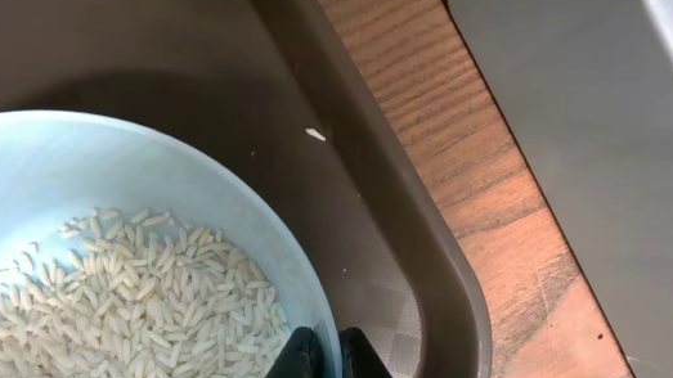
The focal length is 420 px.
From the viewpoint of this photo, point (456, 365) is 0.124 m away.
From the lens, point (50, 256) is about 0.113 m away.
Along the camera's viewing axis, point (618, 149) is 0.106 m out.
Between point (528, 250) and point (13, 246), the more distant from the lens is point (528, 250).
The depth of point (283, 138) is 0.130 m.
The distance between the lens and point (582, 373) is 0.136 m.
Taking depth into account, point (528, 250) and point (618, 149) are 0.044 m apart.
